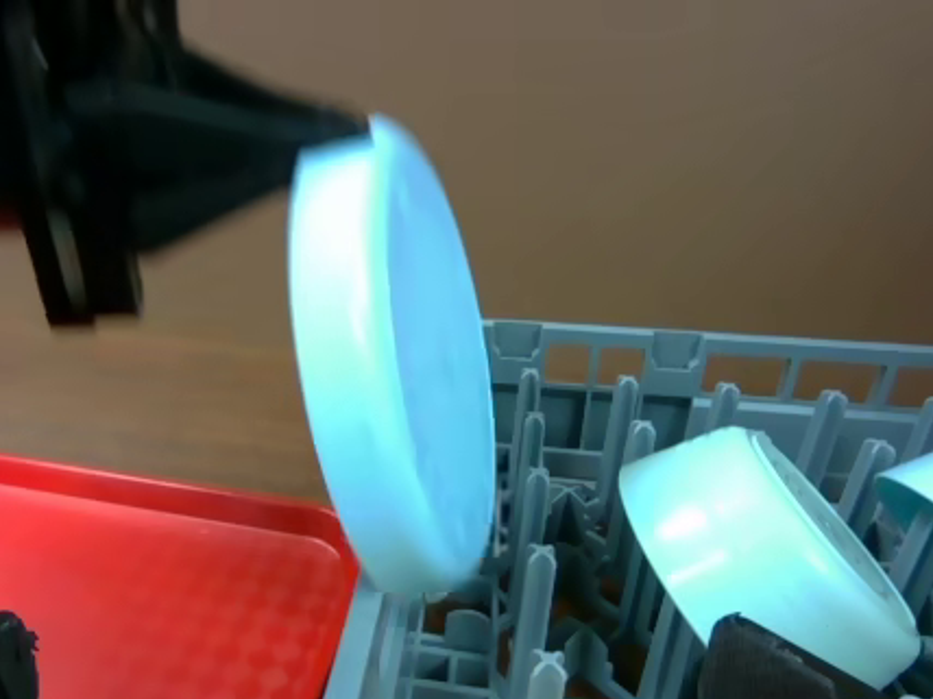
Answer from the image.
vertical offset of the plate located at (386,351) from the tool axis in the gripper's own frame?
up 6 mm

